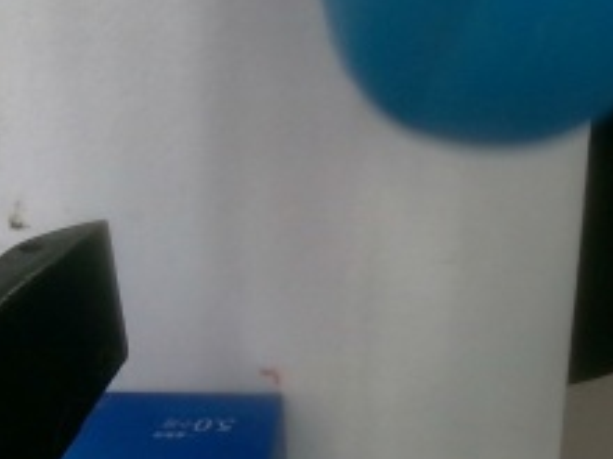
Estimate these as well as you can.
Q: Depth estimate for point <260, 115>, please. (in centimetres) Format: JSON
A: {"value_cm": 26.0}
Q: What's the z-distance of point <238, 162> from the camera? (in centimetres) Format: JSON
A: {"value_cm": 26.6}
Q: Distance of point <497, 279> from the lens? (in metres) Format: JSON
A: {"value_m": 0.273}
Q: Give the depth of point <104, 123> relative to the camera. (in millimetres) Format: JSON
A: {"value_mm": 265}
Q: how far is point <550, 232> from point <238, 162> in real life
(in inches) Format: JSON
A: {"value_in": 5.6}
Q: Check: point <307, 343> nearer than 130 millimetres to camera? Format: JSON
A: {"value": false}
